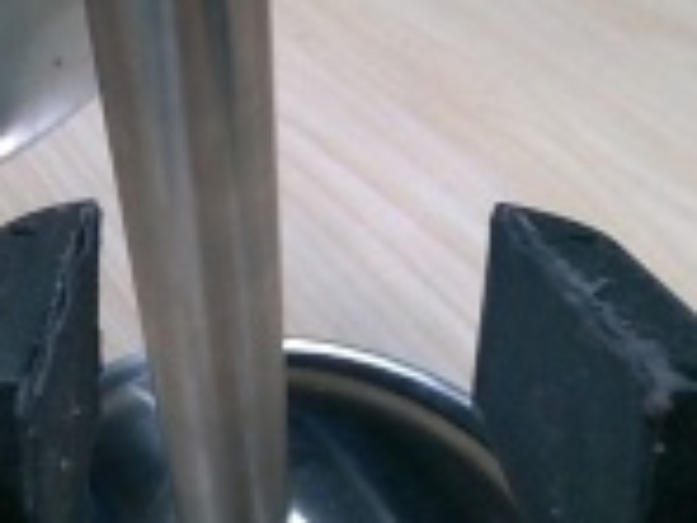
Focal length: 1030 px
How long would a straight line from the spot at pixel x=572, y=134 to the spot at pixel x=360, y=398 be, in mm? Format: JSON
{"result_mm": 129}
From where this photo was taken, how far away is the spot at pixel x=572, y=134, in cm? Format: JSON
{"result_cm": 31.5}
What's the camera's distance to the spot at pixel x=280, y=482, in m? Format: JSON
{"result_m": 0.153}
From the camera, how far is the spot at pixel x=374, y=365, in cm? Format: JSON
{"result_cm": 23.4}
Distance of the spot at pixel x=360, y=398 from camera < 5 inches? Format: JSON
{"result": false}
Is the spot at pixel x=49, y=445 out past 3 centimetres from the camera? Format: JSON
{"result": true}
